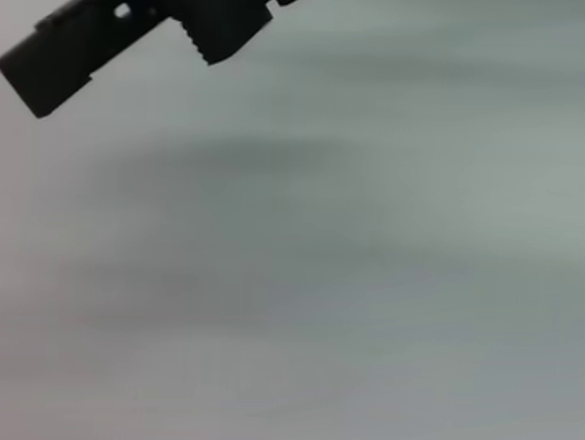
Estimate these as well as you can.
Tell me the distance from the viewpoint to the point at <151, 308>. Close to 0.359 metres.
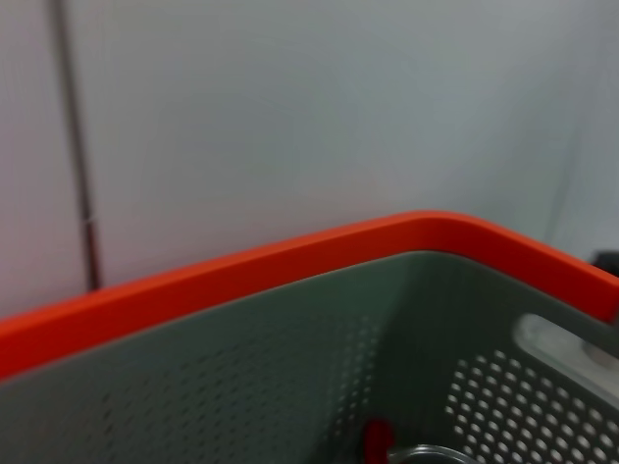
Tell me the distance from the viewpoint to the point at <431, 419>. Close to 0.412 metres.
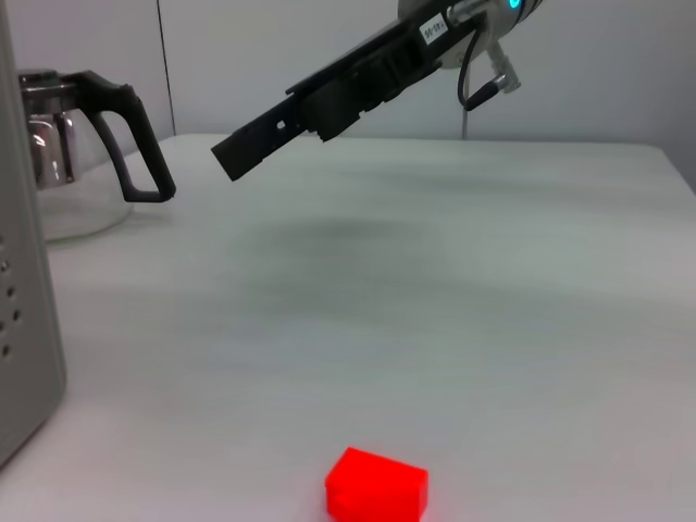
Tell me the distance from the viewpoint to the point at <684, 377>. Close to 0.314 metres.
